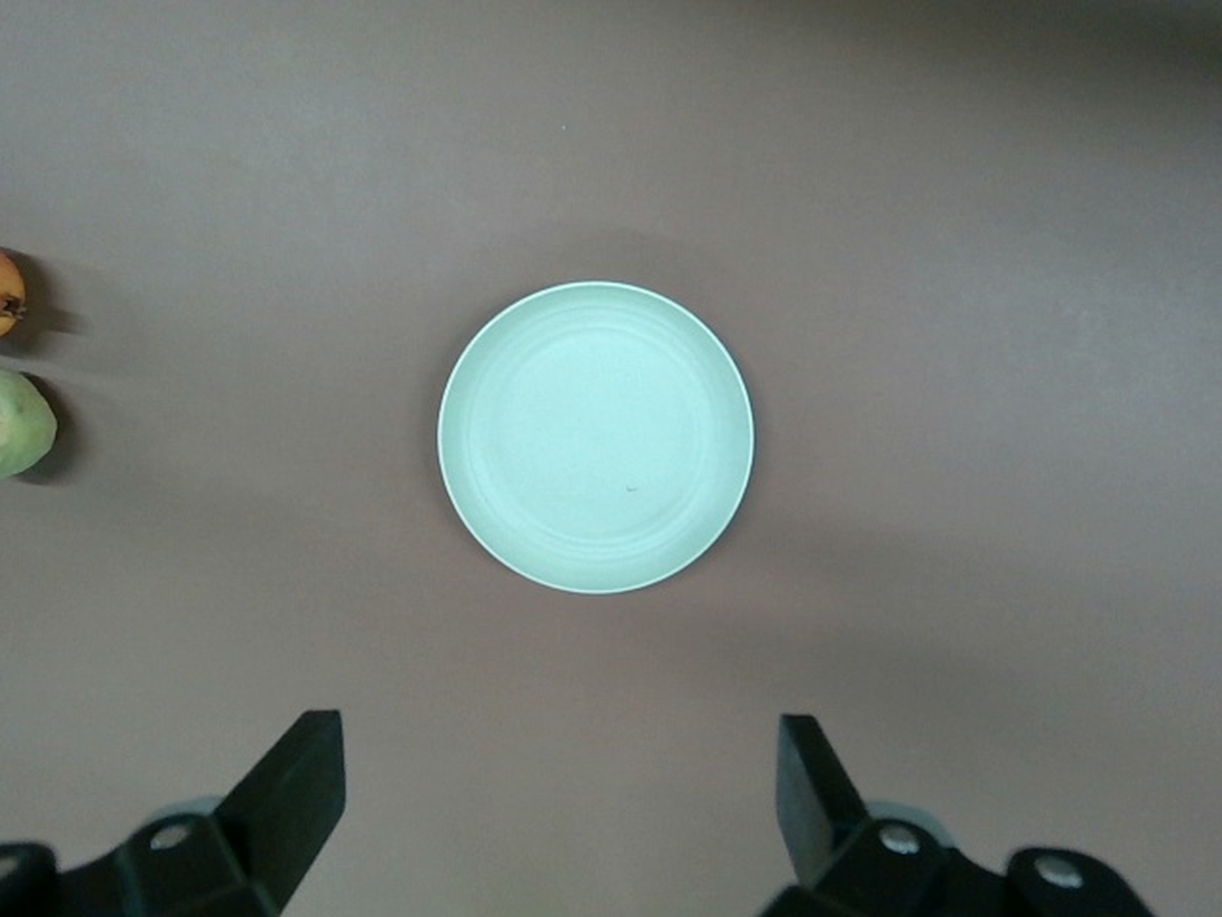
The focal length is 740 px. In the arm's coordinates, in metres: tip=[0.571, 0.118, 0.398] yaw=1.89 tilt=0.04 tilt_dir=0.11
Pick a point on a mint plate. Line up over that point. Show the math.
Mint plate: pixel (596, 436)
Going straight down, the gripper lands at: (600, 461)
Offset right in the picture ≈ -0.002 m
Offset up in the picture ≈ 0.019 m
Picture right, in the arm's axes = (cos(yaw), sin(yaw)) = (cos(1.89), sin(1.89)) = (-0.314, 0.949)
Picture up, in the arm's axes = (-sin(yaw), cos(yaw)) = (-0.949, -0.314)
Move = offset right × picture right + offset up × picture up = -0.002 × (-0.314, 0.949) + 0.019 × (-0.949, -0.314) = (-0.017, -0.008) m
Target = tip + move = (0.571, 0.118) + (-0.017, -0.008) = (0.554, 0.110) m
Length of the move = √((-0.017)² + (-0.008)²) = 0.019 m
Lined up already (within 0.02 m)? 0.019 < 0.02, so yes
